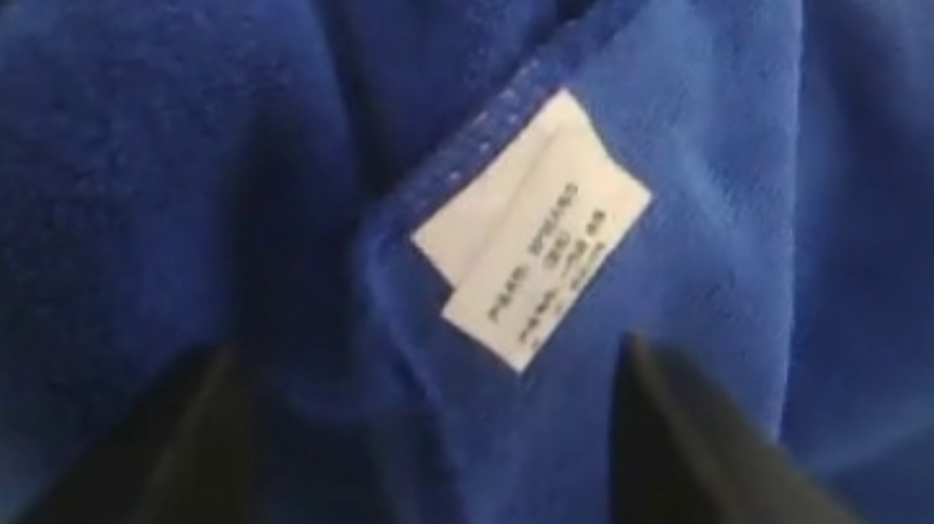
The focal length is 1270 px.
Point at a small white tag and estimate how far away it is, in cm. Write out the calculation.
Location: (576, 207)
Edge pixels: (475, 338), (610, 155)
Span in pixels = sqrt((610 - 475)^2 + (338 - 155)^2) = 227 px
Physical span: about 2.8 cm
Depth = focal length * physical span / span in pixels = 1270 * 2.8 / 227 = 15.7 cm
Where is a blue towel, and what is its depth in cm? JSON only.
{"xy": [99, 11], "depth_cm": 12.5}
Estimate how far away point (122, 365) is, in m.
0.127
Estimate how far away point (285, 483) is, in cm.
14.4
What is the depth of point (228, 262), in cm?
13.6
